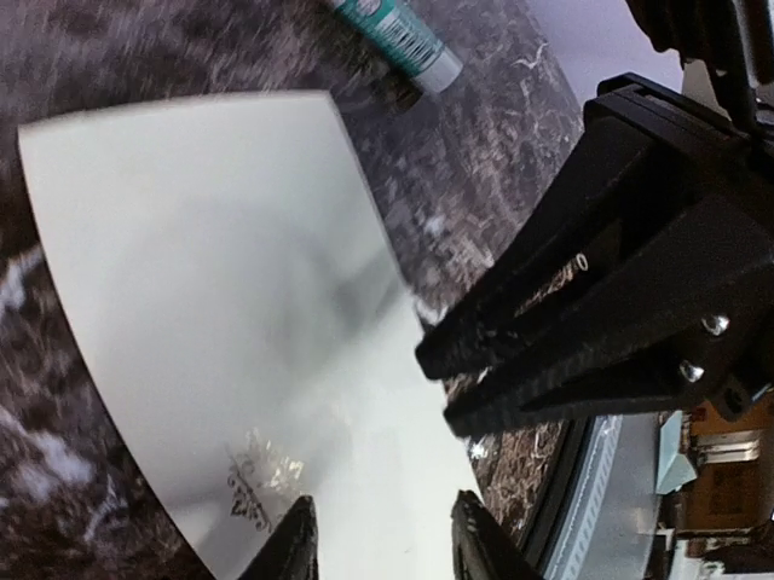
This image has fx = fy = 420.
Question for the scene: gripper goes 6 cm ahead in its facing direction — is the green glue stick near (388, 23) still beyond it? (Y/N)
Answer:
Y
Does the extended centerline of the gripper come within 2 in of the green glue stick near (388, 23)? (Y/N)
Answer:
N
